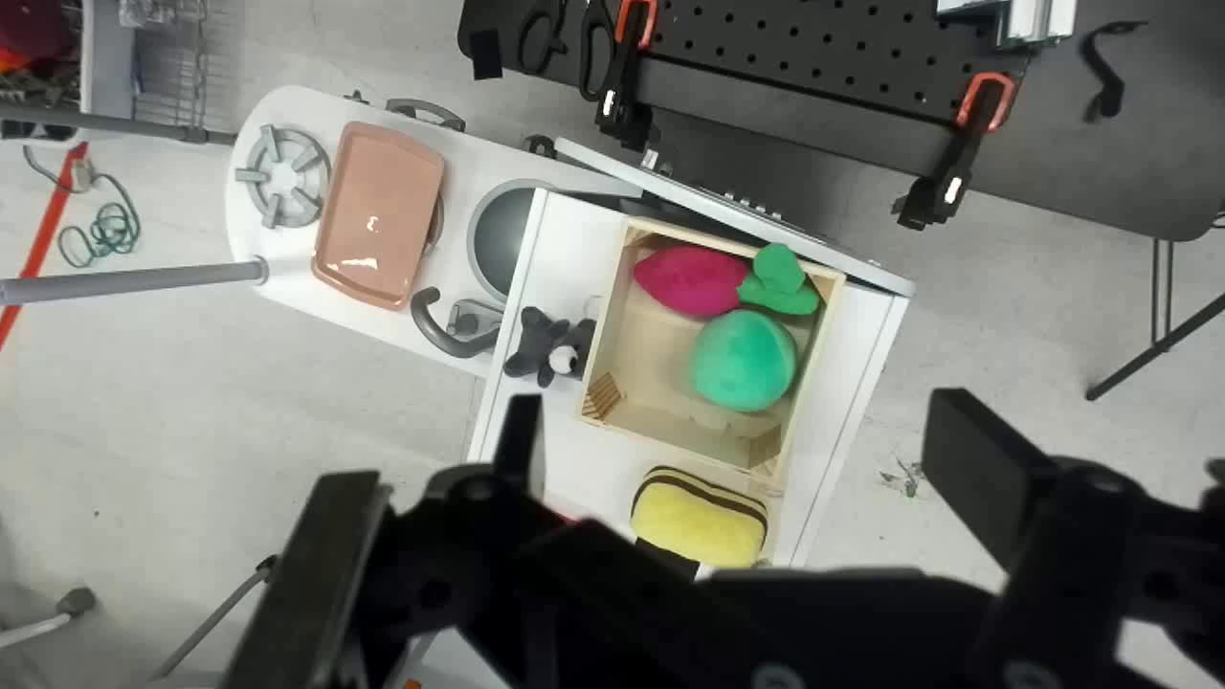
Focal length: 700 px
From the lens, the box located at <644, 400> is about 49.8 cm away.
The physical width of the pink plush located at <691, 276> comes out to 4.1 cm.
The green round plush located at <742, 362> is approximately 6.2 cm in width.
